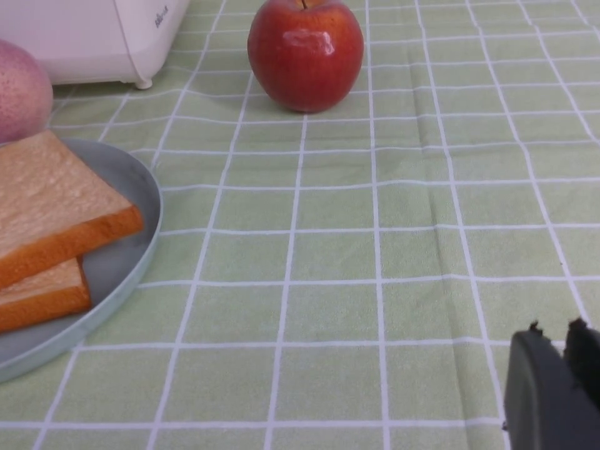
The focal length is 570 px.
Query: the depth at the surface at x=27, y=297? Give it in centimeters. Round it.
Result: Approximately 27 cm.
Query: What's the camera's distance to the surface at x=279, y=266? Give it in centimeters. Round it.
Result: Approximately 30 cm.
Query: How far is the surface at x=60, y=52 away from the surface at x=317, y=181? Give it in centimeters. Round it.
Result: Approximately 22 cm.
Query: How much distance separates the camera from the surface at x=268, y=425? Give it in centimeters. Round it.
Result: Approximately 24 cm.
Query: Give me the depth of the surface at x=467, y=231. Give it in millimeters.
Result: Approximately 310 mm.
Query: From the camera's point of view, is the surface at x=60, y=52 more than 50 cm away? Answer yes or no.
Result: No.
